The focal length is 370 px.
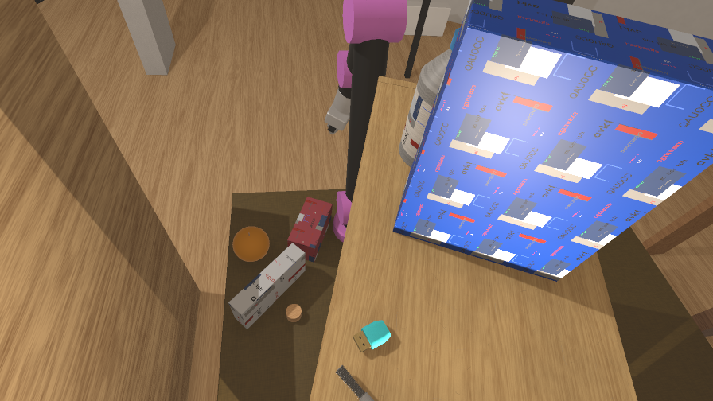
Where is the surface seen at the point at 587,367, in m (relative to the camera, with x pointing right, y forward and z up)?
(0.194, 0.307, -0.141)

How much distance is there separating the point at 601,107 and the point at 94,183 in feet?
2.685

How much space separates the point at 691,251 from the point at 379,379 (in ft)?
7.627

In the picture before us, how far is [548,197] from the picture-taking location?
27.4 cm

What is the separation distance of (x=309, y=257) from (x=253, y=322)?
18.8 cm

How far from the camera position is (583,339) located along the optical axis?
322 mm

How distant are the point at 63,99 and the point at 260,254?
0.456 m

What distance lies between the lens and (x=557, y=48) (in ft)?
0.637

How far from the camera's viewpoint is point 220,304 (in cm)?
143.6

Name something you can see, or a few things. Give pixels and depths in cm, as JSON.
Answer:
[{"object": "box", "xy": [311, 227], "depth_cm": 86.0}, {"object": "bolt", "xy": [352, 384], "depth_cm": 26.8}, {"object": "cylinder", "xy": [294, 313], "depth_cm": 78.2}]

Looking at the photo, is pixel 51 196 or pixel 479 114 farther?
pixel 51 196

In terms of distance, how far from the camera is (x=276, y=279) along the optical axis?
0.751m

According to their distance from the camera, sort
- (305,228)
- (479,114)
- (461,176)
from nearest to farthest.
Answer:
(479,114)
(461,176)
(305,228)

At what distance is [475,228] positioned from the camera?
0.326m

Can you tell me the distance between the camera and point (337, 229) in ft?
2.984

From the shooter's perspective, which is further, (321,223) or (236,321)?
(321,223)

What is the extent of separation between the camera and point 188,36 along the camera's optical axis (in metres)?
2.482

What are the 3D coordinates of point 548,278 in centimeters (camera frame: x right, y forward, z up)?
(18.5, 35.3, -7.6)
